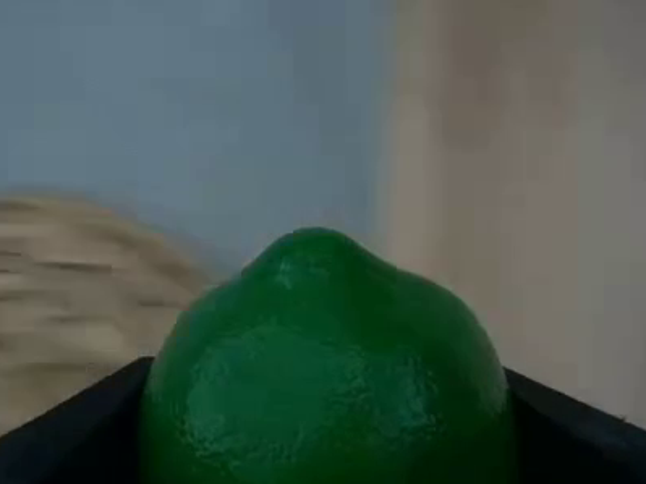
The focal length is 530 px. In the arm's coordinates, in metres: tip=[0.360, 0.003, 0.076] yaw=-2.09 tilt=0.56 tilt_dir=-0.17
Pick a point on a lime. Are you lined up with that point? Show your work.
Lime: pixel (326, 423)
Spot straight below the gripper: (319, 387)
Gap right in the picture ~ 0.005 m
Gap up in the picture ~ -0.005 m
Picture right, in the arm's axes = (cos(yaw), sin(yaw)) = (cos(-2.09), sin(-2.09)) = (-0.496, -0.868)
Picture up, in the arm's axes = (-sin(yaw), cos(yaw)) = (0.868, -0.496)
Move = gap right * picture right + gap up * picture up = 0.005 * (-0.496, -0.868) + (-0.005) * (0.868, -0.496) = (-0.007, -0.002) m
New position = tip + move = (0.360, 0.003) + (-0.007, -0.002) = (0.353, 0.001) m
Length of the move = sqrt((-0.007)**2 + (-0.002)**2) = 0.007 m
Lined up (within 0.02 m)? 0.007 < 0.02, so yes
